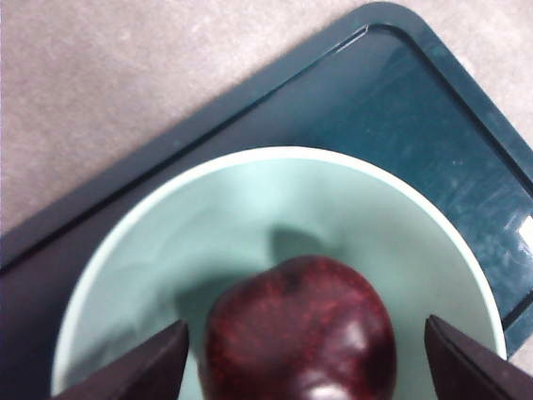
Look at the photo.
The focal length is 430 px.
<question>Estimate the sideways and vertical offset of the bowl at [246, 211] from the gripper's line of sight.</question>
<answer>0.9 inches left and 0.9 inches up.</answer>
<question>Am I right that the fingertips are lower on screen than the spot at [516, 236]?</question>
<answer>Yes.</answer>
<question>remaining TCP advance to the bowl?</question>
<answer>Approx. 1.5 inches.</answer>
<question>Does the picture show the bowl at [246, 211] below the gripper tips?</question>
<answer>No.</answer>
